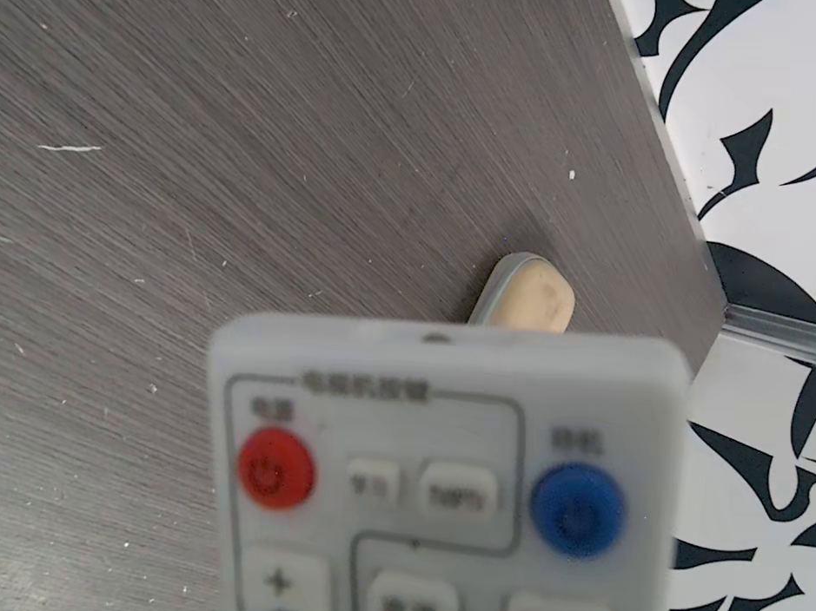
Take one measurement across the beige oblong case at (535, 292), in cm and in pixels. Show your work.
Physical size ≈ 7.2 cm
Opposite edges: (484, 286), (575, 298)
Size in pixels = √((575 − 484)² + (298 − 286)²) = 92 px
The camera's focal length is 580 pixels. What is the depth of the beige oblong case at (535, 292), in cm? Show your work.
Distance = focal length × physical size ÷ size in pixels = 580 × 7.2 ÷ 92 = 45.4 cm
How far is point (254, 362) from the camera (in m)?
0.06
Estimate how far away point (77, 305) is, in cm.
27.1
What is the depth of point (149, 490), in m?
0.32
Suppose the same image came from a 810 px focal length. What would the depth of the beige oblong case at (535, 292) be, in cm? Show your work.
Distance = focal length × physical size ÷ size in pixels = 810 × 7.2 ÷ 92 = 63.4 cm
